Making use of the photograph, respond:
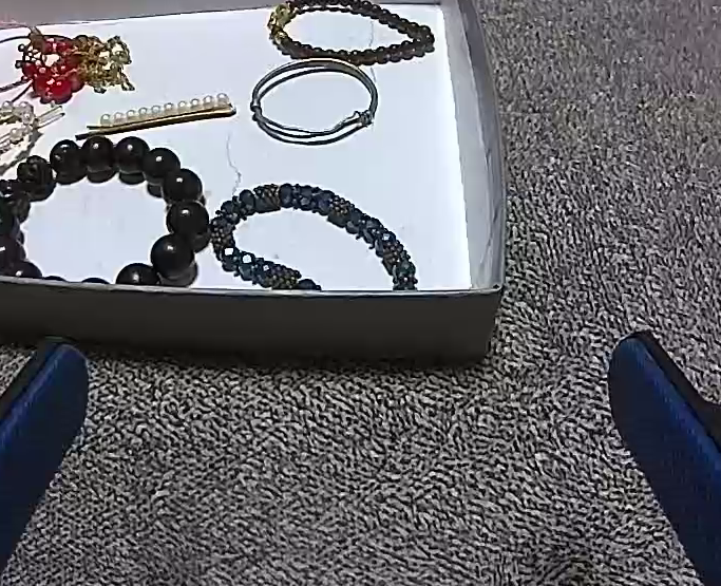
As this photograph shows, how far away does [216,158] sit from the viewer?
0.238 metres

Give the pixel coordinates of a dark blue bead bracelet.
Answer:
(314, 234)

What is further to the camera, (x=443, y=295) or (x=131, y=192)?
(x=131, y=192)

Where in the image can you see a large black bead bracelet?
(97,213)

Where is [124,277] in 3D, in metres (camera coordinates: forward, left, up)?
(0.206, 0.078, 0.003)

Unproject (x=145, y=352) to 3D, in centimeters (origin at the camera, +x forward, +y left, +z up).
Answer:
(19.0, 6.5, -2.0)

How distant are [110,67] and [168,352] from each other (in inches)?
6.24

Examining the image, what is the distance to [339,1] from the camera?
28.4 centimetres

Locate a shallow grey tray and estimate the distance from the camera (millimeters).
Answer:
(139,314), 174 millimeters

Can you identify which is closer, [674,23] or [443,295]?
[443,295]

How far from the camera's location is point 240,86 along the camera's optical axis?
26.1 centimetres

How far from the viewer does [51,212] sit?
0.225 m

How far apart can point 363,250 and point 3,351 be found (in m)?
0.124

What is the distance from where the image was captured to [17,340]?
0.627 feet

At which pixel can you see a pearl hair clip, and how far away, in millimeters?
[160, 113], 250 millimeters

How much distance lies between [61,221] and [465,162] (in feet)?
0.491

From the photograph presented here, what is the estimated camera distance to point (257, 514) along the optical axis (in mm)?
174

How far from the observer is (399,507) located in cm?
17.6

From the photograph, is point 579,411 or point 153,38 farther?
point 153,38

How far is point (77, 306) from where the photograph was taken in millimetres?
172

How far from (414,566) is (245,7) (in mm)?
255
